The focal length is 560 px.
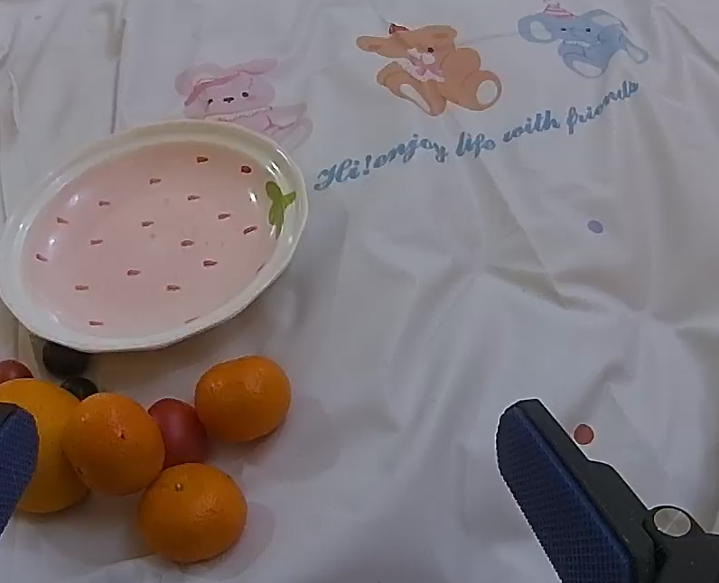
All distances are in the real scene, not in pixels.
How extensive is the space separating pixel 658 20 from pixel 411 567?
51.8cm

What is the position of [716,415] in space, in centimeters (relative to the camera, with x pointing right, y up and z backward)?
(17.8, -6.3, -22.9)

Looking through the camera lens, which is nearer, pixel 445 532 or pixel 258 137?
pixel 445 532

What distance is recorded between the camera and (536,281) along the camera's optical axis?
0.300 meters

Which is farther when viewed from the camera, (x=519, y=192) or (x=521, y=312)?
(x=519, y=192)

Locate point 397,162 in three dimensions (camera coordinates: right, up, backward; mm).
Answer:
(26, 83, -358)

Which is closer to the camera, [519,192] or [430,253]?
[430,253]

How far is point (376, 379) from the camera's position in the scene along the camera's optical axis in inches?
10.27

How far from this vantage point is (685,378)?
0.251m

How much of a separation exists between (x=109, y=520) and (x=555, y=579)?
0.629 feet

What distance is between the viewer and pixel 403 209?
33.2 cm

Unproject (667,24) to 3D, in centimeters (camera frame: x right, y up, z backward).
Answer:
(31.2, 24.6, -43.9)

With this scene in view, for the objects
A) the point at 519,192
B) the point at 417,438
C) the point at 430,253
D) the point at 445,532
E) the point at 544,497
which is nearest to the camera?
the point at 544,497

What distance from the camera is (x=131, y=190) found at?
0.366 m

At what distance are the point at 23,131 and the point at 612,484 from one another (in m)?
0.480

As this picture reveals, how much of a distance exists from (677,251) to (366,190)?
20.1 cm

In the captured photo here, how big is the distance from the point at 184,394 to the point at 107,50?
39.1cm

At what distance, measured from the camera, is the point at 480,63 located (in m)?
0.430

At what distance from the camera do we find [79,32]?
19.87 inches

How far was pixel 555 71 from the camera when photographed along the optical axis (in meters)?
0.415

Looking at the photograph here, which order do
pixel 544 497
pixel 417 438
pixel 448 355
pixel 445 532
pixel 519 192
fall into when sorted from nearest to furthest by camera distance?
1. pixel 544 497
2. pixel 445 532
3. pixel 417 438
4. pixel 448 355
5. pixel 519 192

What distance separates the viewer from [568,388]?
254 millimetres

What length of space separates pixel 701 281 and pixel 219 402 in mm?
273
